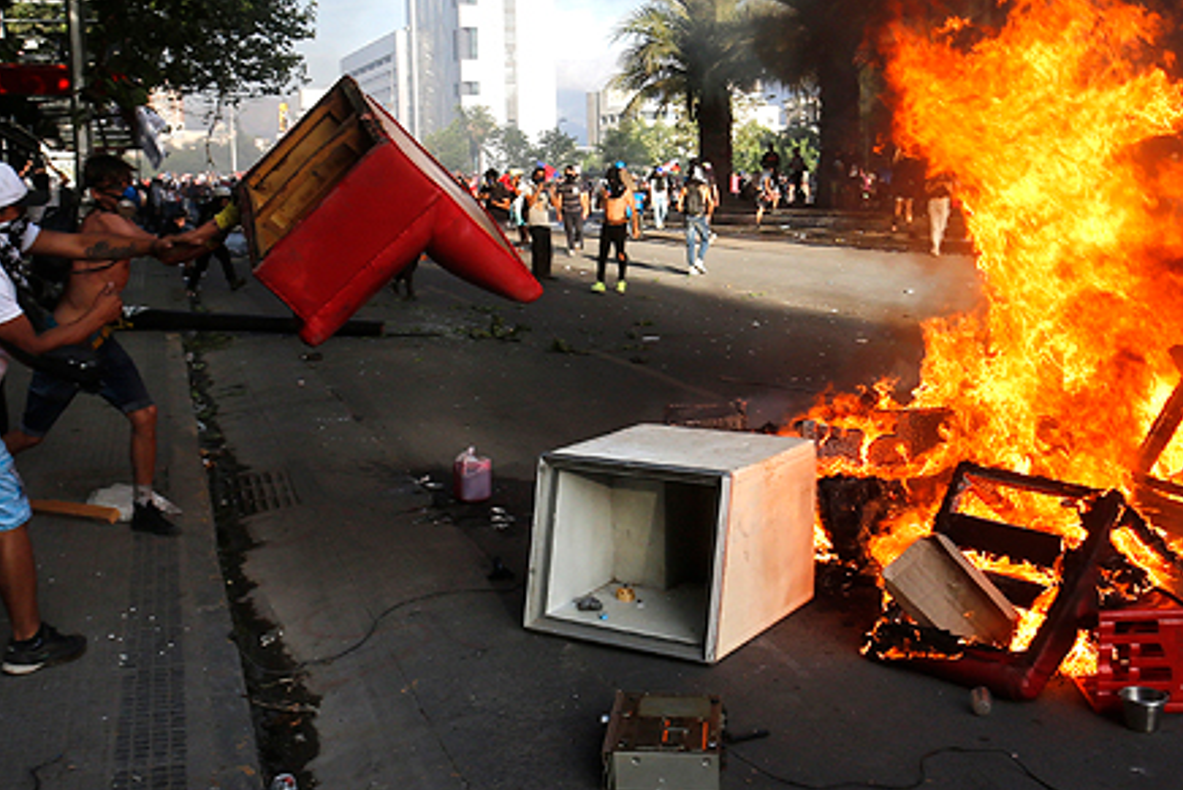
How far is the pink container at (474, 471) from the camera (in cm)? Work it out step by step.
Edge pixels: (472, 447), (472, 503)
Physical size ~ 31.3 cm
Size in the image = 503 - 447 = 56 px
Focal length ~ 1090 px
Depth = focal length * physical size / size in the image = 1090 * 31.3 / 56 = 609.2 cm
